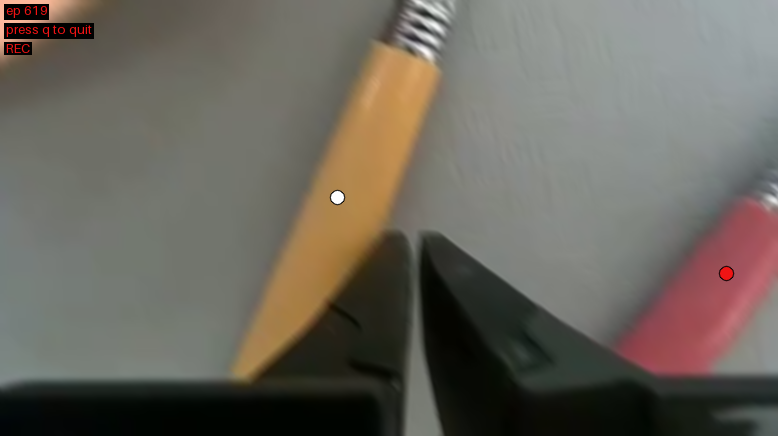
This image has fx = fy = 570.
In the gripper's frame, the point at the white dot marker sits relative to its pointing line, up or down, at 0.5 inches up.
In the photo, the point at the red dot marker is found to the right of the gripper.
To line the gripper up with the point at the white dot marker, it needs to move 0.7 inches to the left.
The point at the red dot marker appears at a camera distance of 4.3 inches.
